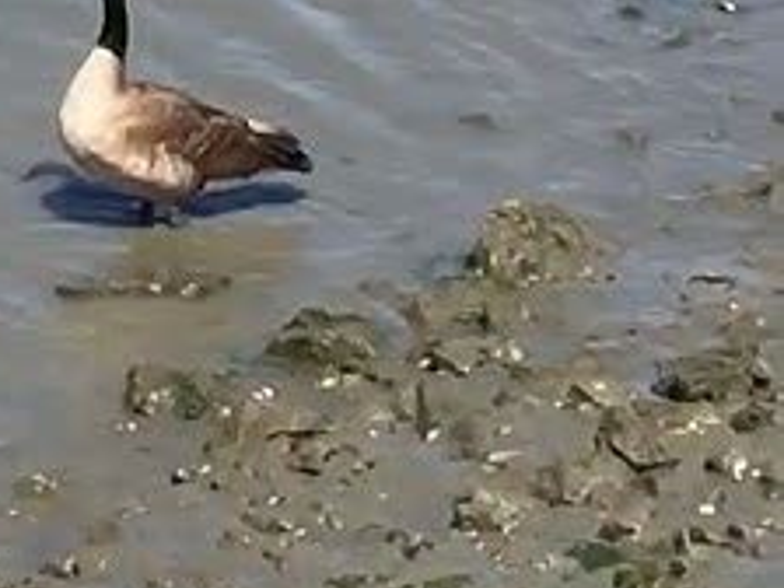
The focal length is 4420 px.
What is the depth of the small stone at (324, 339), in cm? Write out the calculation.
Edges: (268, 342), (384, 356)
Real size ≈ 31.2 cm
Size in the image = √((384 - 268)² + (356 - 342)²) = 117 px
Distance = focal length · real size / size in the image = 4420 · 31.2 / 117 = 1178.7 cm
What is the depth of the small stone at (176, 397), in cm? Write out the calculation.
Edges: (122, 393), (218, 396)
Real size ≈ 25.3 cm
Size in the image = √((218 - 122)² + (396 - 393)²) = 96 px
Distance = focal length · real size / size in the image = 4420 · 25.3 / 96 = 1164.9 cm
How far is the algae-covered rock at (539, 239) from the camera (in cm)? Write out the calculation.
Edges: (471, 240), (599, 255)
Real size ≈ 36.0 cm
Size in the image = √((599 - 471)² + (255 - 240)²) = 129 px
Distance = focal length · real size / size in the image = 4420 · 36.0 / 129 = 1233.5 cm
